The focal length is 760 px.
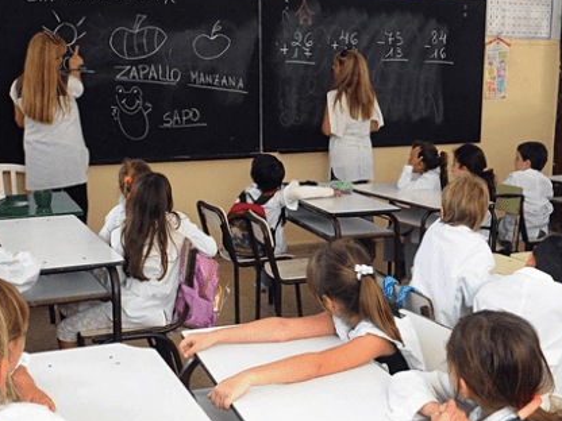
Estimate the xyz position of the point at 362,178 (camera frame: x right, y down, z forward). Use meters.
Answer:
(0.60, -0.23, 5.53)

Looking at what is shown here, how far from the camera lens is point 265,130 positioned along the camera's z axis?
5.64 m

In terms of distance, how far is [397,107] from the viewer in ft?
19.6

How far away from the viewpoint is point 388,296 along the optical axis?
254 centimetres

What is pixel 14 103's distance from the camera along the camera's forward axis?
493 centimetres

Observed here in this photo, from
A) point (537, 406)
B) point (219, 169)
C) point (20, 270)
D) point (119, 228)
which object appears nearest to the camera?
point (537, 406)

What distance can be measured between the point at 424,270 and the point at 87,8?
10.4 feet

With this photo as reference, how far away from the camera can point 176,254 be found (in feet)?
10.1

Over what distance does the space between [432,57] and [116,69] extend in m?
2.46

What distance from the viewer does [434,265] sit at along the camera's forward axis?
2810mm

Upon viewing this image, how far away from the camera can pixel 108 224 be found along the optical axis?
334 centimetres

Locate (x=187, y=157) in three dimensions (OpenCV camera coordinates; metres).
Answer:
(-0.66, -0.38, 5.46)

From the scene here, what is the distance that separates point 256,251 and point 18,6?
2322 millimetres

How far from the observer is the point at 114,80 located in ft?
17.0

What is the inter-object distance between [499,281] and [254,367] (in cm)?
85

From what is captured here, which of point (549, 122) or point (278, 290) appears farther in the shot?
point (549, 122)

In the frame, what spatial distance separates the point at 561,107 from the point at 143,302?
4753 millimetres

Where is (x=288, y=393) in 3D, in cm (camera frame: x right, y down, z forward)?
(2, 41, 173)

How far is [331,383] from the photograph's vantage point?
178cm

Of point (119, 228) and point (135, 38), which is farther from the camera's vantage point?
point (135, 38)

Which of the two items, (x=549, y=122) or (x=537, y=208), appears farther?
(x=549, y=122)

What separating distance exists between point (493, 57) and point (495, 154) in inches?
32.4

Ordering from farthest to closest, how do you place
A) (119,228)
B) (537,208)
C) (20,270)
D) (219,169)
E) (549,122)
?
(549,122) → (219,169) → (537,208) → (119,228) → (20,270)
